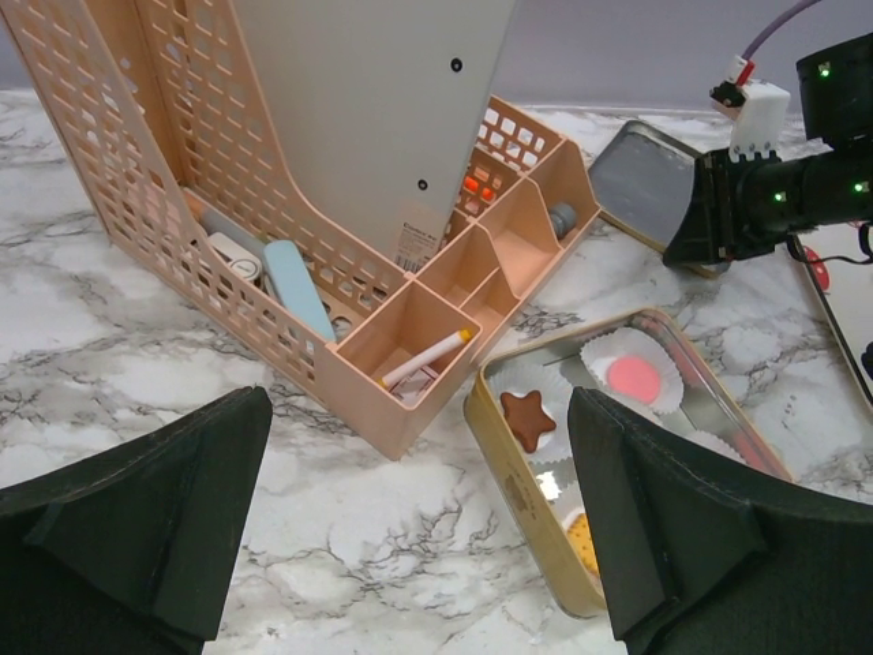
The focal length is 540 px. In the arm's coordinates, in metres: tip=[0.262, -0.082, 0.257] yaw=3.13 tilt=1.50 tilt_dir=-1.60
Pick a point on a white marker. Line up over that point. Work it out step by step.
White marker: pixel (453, 341)
Spot straight below the gripper: (363, 582)
Gap right in the picture ≈ 0.046 m
Gap up in the picture ≈ 0.142 m
Picture right, in the arm's axes = (cos(yaw), sin(yaw)) = (cos(3.13), sin(3.13)) = (-1.000, 0.012)
Picture up, in the arm's axes = (-sin(yaw), cos(yaw)) = (-0.012, -1.000)
Move = gap right * picture right + gap up * picture up = 0.046 * (-1.000, 0.012) + 0.142 * (-0.012, -1.000) = (-0.048, -0.141) m
Goal = tip + move = (0.262, -0.082) + (-0.048, -0.141) = (0.214, -0.223) m
Distance to move = sqrt((-0.048)^2 + (-0.141)^2) = 0.149 m
Already lined up (within 0.02 m)? 0.149 >= 0.02, so no
